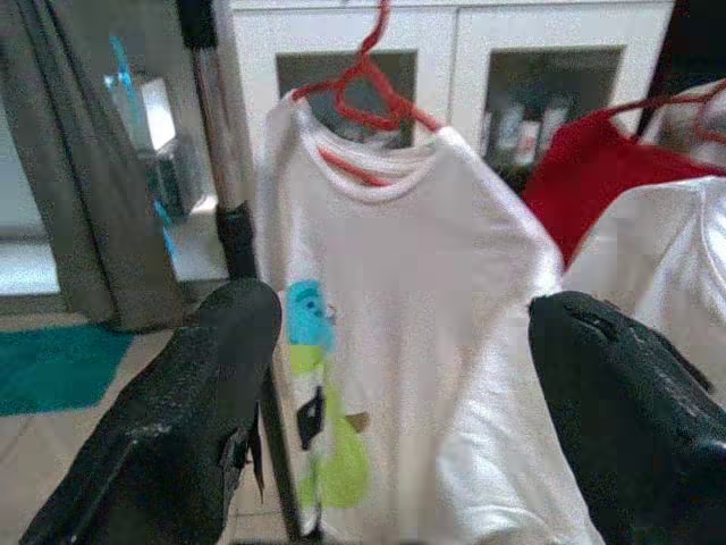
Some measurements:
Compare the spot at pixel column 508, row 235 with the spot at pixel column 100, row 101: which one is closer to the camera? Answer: The spot at pixel column 508, row 235.
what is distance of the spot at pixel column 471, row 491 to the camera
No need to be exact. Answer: 32 centimeters.
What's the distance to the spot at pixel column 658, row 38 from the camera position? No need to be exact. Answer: 79 centimeters.
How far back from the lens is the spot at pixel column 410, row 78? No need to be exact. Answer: 81 centimeters.
